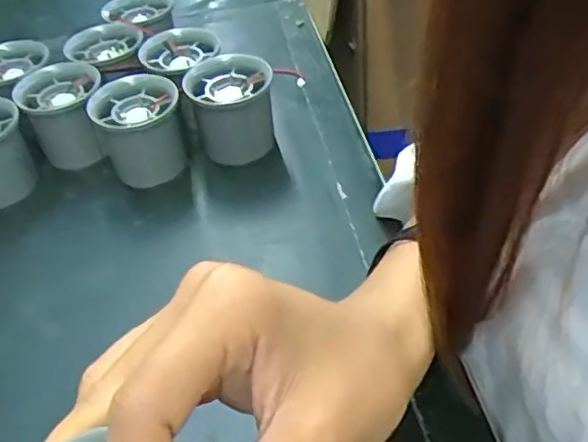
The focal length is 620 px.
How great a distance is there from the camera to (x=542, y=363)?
177mm

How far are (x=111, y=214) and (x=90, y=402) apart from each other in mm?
224

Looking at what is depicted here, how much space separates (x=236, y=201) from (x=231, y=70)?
0.089 m

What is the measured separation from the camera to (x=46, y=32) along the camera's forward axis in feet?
1.933

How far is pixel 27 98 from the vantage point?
399mm

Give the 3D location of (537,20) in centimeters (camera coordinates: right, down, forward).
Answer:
(5.2, -4.2, 13.2)

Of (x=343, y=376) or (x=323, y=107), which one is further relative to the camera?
(x=323, y=107)

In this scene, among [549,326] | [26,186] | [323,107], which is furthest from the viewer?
[323,107]

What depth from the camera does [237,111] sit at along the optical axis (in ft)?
1.241

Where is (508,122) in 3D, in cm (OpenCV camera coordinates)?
(5.1, -2.3, 14.9)

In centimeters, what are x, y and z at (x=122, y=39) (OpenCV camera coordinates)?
(-12.7, -13.4, 45.2)

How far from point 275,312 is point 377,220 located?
0.198 m

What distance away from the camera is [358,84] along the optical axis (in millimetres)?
562

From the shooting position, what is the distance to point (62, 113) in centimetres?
39.0

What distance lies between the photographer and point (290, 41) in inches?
20.49

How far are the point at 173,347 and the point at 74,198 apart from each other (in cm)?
26.9

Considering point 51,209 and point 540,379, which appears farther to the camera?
point 51,209

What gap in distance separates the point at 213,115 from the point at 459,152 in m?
0.246

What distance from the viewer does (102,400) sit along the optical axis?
179 mm

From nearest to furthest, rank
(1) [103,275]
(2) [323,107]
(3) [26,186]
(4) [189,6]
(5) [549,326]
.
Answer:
(5) [549,326], (1) [103,275], (3) [26,186], (2) [323,107], (4) [189,6]

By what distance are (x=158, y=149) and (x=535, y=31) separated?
0.332 meters

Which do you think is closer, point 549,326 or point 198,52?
point 549,326

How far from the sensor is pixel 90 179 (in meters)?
0.413
